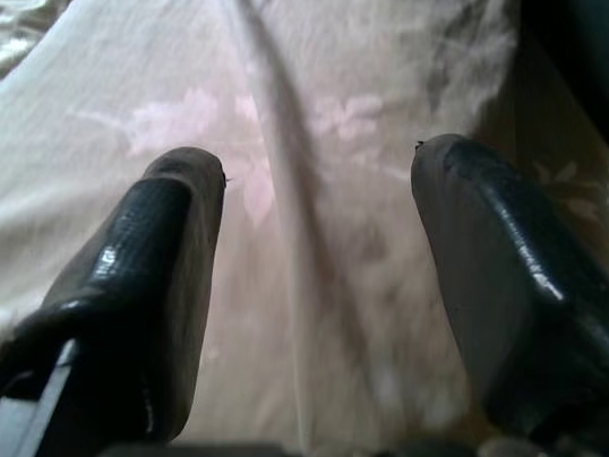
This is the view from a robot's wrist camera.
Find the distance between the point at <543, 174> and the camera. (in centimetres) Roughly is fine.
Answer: approx. 33 centimetres
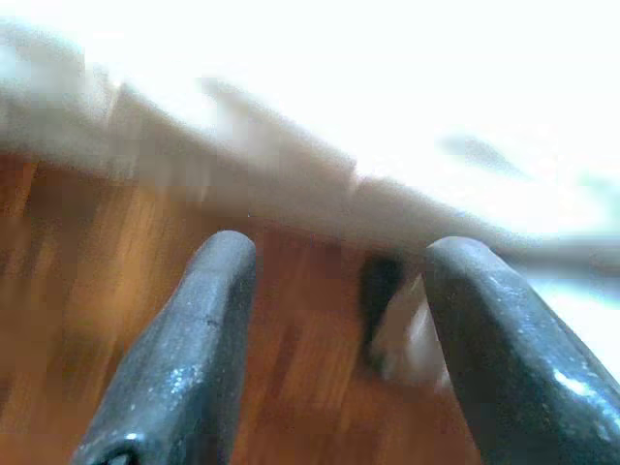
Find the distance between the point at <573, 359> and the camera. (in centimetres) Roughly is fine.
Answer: approx. 6 centimetres
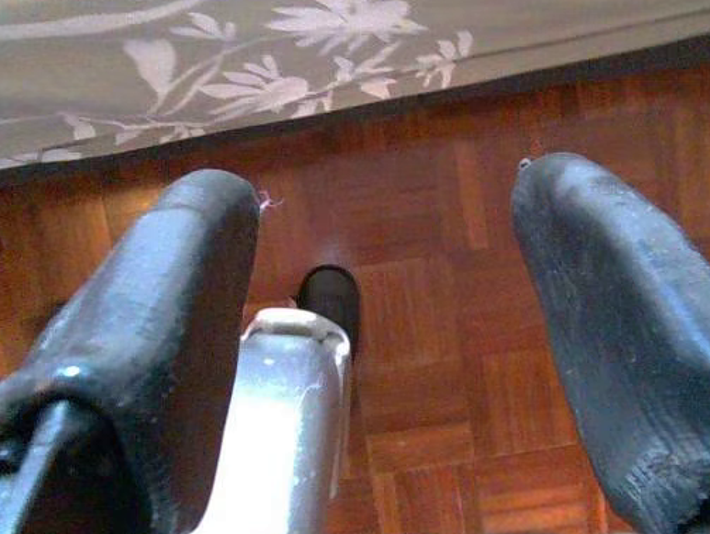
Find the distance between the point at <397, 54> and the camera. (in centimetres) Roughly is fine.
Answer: approx. 40 centimetres
